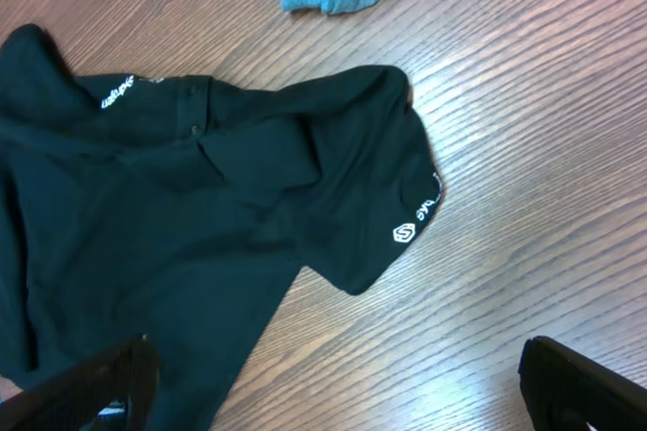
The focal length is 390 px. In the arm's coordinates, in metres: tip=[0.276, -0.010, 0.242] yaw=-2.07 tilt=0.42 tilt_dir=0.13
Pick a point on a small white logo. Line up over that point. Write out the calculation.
Small white logo: at (404, 232)
Where the gripper would land: (411, 231)
Error right in the picture ≈ -0.005 m
Error up in the picture ≈ -0.001 m
Picture right, in the arm's axes = (cos(yaw), sin(yaw)) = (cos(-2.07), sin(-2.07)) = (-0.479, -0.878)
Picture up, in the arm's axes = (-sin(yaw), cos(yaw)) = (0.878, -0.479)
Move = error right · picture right + error up · picture up = -0.005 · (-0.479, -0.878) + (-0.001) · (0.878, -0.479) = (0.002, 0.005) m
Goal = tip + move = (0.276, -0.010) + (0.002, 0.005) = (0.278, -0.005) m
Length of the move = √(0.002² + 0.005²) = 0.005 m
Lined up before moving (within 0.02 m)? 0.005 < 0.02, so yes
